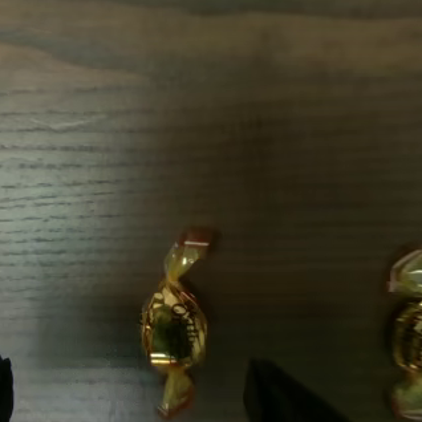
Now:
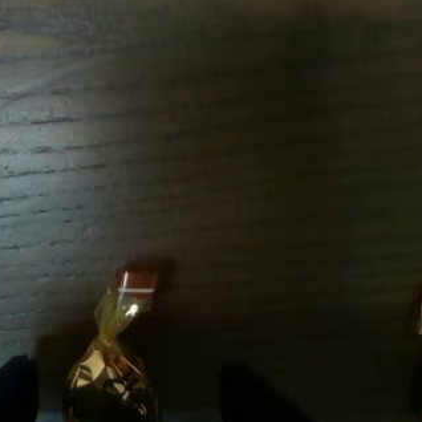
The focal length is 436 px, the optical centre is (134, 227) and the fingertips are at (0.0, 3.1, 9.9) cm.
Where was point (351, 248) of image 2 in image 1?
[342, 228]
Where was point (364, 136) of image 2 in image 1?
[352, 151]
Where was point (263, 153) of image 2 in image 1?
[284, 159]
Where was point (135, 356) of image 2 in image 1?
[190, 293]
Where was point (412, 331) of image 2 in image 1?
[384, 289]
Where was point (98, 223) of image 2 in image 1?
[168, 202]
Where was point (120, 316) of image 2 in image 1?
[183, 263]
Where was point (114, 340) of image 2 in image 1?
[177, 281]
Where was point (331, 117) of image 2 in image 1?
[330, 137]
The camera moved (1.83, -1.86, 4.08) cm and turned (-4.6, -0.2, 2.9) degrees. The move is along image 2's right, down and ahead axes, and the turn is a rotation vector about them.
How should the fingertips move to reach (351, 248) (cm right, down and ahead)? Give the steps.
Match in image 1: (342, 228)
Lens distortion: small
Corrected for the turn = (342, 228) rotated by (4.6, 0.2, -2.9) degrees = (344, 182)
Parallax in y = 182 − 248 = -66 px
Pixels from centre = 182 − 227 = -45 px
Depth = (focal length × move down − pixels from centre × move ahead) / parallax = (436 × (-1.86) − (-45) × 4.08) / (-66) = (-810.96 − (-183.6)) / (-66) = -627.36 / (-66) = 9.5 cm
Right of the camera = (x − centre x) × depth / focal length = (351 − 134) × 9.5 / 436 = 4.7 cm
Down from the camera = (y − centre y) × depth / focal length = (248 − 227) × 9.5 / 436 = 0.5 cm
Offset = (right, down, depth) − fingertips = (4.7, 0.5, 9.5) − (0.0, 3.1, 9.9) = (4.7, -2.6, -0.4) cm
If I closed now, would that point be between the fingertips? no
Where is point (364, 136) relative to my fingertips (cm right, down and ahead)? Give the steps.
Match in image 1: (352, 151)
Lens distortion: small
Corrected for the turn = (352, 151) rotated by (4.6, 0.2, -2.9) degrees = (353, 103)
Parallax in y = 103 − 136 = -33 px
Pixels from centre = 103 − 227 = -124 px
Depth = (focal length × move down − pixels from centre × move ahead) / parallax = (436 × (-1.86) − (-124) × 4.08) / (-33) = (-810.96 − (-505.92)) / (-33) = -305.04 / (-33) = 9.2 cm
Right of the camera = (x − centre x) × depth / focal length = (364 − 134) × 9.2 / 436 = 4.9 cm
Down from the camera = (y − centre y) × depth / focal length = (136 − 227) × 9.2 / 436 = -1.9 cm
Offset = (right, down, depth) − fingertips = (4.9, -1.9, 9.2) − (0.0, 3.1, 9.9) = (4.9, -5.0, -0.7) cm
If I closed now, would that point be between the fingertips? no
